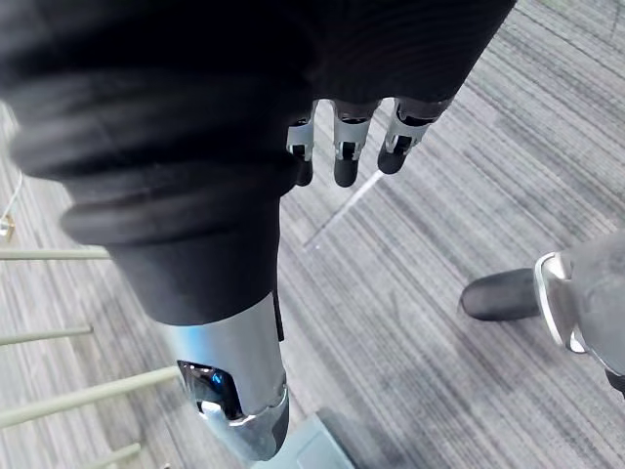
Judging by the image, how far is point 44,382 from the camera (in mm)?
1070

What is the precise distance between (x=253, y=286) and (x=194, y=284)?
1.3 cm

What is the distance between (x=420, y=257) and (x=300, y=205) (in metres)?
0.255

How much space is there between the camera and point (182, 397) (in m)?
0.712

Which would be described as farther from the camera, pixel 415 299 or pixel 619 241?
pixel 415 299

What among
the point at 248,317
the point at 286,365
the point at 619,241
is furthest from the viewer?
the point at 286,365

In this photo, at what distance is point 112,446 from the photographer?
33.35 inches

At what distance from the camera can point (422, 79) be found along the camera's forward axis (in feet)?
0.260

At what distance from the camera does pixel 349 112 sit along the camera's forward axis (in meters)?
0.124

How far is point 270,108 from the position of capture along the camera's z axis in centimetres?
5.4

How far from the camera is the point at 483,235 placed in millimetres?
461

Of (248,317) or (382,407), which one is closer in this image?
(248,317)

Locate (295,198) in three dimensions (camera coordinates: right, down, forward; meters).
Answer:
(-0.019, -0.099, 0.615)

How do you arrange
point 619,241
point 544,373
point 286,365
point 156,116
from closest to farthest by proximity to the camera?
point 156,116, point 619,241, point 544,373, point 286,365

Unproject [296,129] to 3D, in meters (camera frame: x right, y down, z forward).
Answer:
(-0.003, -0.051, 0.127)

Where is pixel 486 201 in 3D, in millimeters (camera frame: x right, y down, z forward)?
(289, -70, 465)

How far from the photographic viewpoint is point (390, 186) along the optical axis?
0.529 metres

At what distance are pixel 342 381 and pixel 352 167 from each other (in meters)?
0.465

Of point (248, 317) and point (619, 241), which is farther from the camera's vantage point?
point (619, 241)

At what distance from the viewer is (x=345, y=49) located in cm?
6.3

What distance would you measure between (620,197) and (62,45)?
59.3 cm

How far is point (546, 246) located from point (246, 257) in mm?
515

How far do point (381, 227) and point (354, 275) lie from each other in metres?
0.101
